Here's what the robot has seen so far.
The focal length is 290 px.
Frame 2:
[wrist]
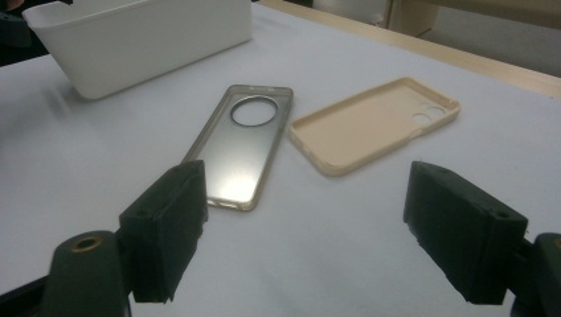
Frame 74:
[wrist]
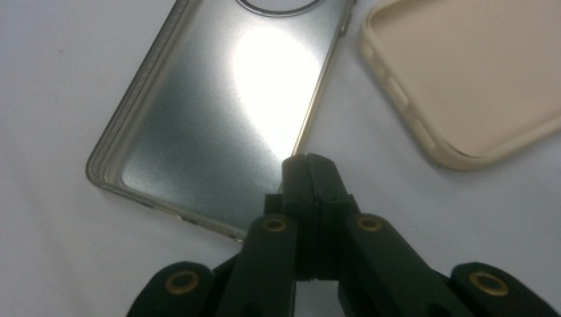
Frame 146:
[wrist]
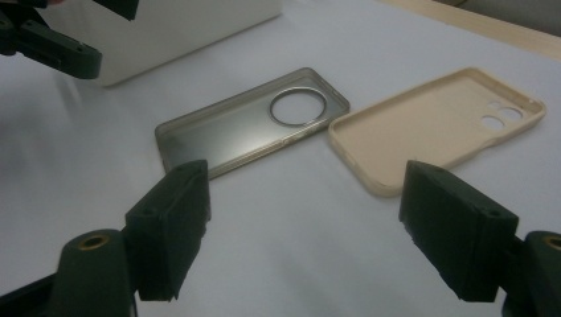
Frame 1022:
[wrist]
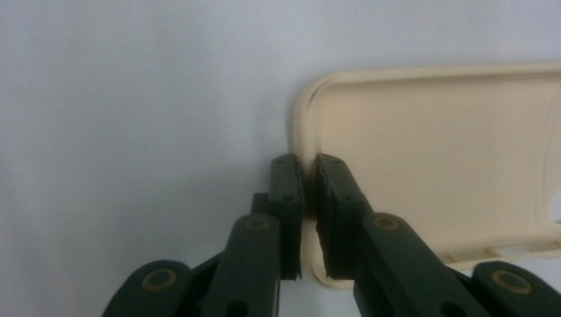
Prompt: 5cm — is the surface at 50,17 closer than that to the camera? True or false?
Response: false

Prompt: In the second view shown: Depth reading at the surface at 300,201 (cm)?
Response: 7.6cm

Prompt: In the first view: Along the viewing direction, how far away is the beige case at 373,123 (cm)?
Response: 29.5cm

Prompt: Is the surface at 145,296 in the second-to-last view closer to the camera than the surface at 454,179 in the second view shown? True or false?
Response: true

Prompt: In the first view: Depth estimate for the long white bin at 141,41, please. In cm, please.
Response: 35.5cm

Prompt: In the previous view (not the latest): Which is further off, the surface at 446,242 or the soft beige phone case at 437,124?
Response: the soft beige phone case at 437,124

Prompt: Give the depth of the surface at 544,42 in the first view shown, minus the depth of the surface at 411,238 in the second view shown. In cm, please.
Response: 171.9cm

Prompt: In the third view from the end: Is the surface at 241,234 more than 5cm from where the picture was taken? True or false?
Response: true

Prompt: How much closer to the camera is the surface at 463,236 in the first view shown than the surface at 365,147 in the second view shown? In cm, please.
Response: 4.9cm

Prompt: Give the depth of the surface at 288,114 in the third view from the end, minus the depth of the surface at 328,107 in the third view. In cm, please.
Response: -14.5cm

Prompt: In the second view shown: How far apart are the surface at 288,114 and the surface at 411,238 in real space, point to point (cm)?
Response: 7.0cm

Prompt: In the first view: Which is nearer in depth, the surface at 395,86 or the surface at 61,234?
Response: the surface at 61,234

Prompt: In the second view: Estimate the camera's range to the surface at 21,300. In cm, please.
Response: 11.1cm

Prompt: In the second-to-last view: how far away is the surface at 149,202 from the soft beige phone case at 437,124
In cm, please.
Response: 24.3cm

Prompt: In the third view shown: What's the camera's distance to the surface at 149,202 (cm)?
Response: 7.0cm

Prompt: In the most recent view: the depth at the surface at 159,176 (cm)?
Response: 10.4cm

